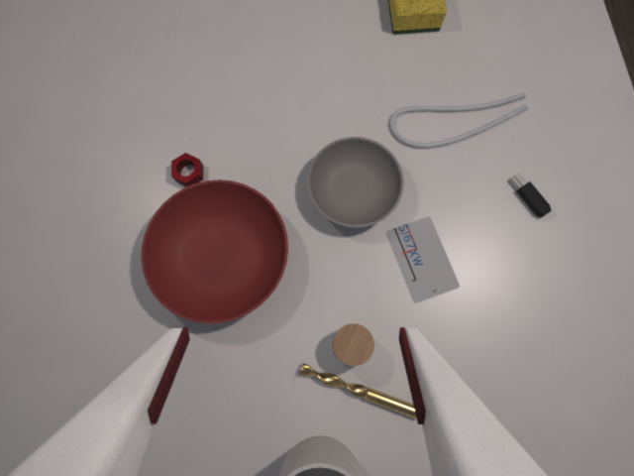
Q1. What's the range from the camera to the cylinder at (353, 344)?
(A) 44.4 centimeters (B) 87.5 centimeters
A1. (A) 44.4 centimeters

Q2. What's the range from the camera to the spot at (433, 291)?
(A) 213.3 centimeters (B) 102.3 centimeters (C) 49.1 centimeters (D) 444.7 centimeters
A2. (C) 49.1 centimeters

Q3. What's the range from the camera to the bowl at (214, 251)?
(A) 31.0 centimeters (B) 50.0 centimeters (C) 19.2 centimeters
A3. (B) 50.0 centimeters

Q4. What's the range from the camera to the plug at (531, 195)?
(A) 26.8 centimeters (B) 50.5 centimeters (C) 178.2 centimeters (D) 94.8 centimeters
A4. (B) 50.5 centimeters

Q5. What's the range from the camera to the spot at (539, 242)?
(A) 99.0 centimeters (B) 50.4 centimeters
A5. (B) 50.4 centimeters

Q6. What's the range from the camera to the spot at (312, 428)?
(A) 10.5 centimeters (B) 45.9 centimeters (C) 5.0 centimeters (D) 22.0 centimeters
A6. (B) 45.9 centimeters

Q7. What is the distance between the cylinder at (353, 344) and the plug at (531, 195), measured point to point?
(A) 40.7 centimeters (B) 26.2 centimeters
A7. (B) 26.2 centimeters

